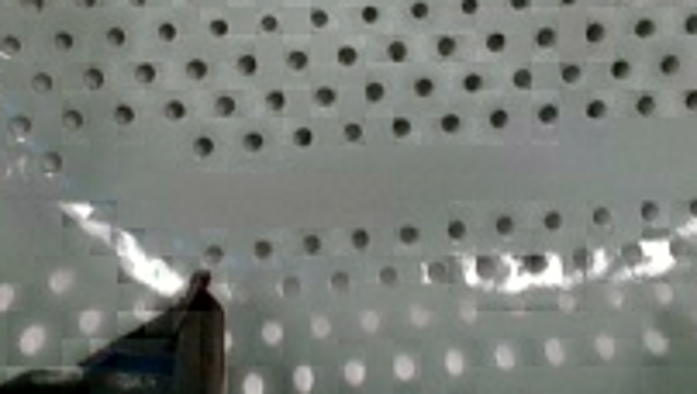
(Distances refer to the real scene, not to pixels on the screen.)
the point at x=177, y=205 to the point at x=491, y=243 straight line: 54 millimeters
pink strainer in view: No
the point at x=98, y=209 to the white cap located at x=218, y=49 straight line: Not in view
